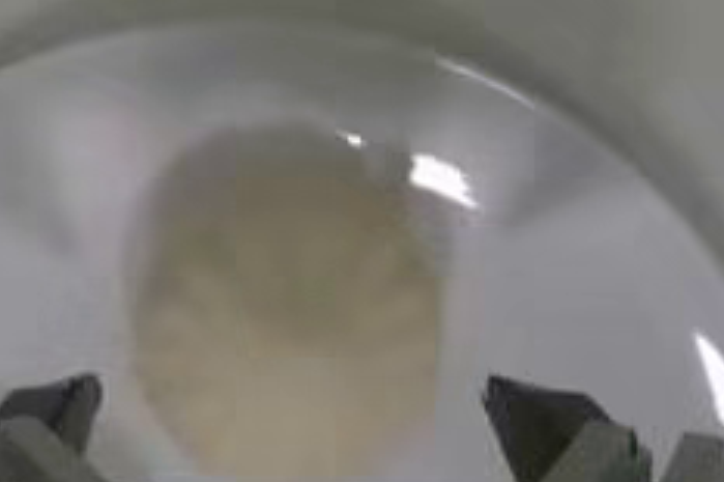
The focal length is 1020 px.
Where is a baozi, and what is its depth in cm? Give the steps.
Position in the image: (290, 306)
Edge pixels: (135, 312), (439, 312)
Size in pixels = 439 - 135 = 304 px
Physical size ~ 8.3 cm
Depth = focal length * physical size / size in pixels = 1020 * 8.3 / 304 = 27.8 cm
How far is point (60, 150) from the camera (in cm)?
26.2
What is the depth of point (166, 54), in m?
0.263
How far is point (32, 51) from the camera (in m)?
0.276
